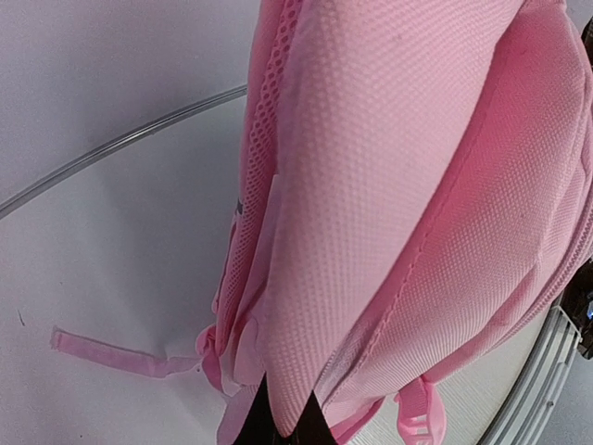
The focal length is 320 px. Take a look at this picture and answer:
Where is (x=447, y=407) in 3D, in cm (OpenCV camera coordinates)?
(21.0, 25.2, 32.8)

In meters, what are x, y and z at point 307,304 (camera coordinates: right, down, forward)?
(0.004, 0.020, 0.069)

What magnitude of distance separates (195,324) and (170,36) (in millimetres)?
437

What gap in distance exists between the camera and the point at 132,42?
0.397 meters

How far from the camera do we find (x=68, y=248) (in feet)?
1.233

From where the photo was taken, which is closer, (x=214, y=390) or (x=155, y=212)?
(x=214, y=390)

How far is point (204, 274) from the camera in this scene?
39.2 centimetres

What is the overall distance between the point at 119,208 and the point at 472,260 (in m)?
0.455

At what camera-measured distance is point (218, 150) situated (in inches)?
19.92

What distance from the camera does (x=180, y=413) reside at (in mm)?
296

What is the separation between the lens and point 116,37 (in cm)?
37.2

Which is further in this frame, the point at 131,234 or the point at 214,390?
the point at 131,234

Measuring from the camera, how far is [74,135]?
1.434 feet

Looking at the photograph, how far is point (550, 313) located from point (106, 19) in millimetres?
879

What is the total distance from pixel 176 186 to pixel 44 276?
0.243 m

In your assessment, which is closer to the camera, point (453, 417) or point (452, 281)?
point (452, 281)

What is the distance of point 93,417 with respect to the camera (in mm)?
271
